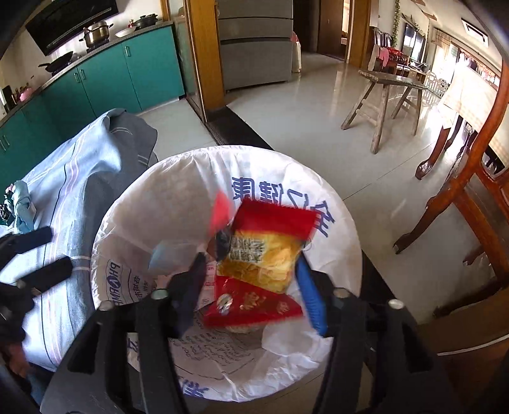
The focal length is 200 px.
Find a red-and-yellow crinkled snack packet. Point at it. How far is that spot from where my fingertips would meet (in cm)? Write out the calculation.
Where the fingertips would meet: at (253, 260), depth ≈ 12.9 cm
Red-and-yellow crinkled snack packet: at (269, 233), depth ≈ 12.4 cm
Ahead = object depth - fingertip depth = 12.4 - 12.9 = -0.5 cm
Right of the fingertips ≈ 1.0 cm
Down from the fingertips ≈ -1.9 cm
Distance = sqrt(ahead^2 + right^2 + down^2) = sqrt((-0.5)^2 + 1.0^2 + (-1.9)^2) = 2.2 cm
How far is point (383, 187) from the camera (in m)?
0.83
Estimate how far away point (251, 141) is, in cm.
105.0
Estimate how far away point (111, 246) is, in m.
0.18
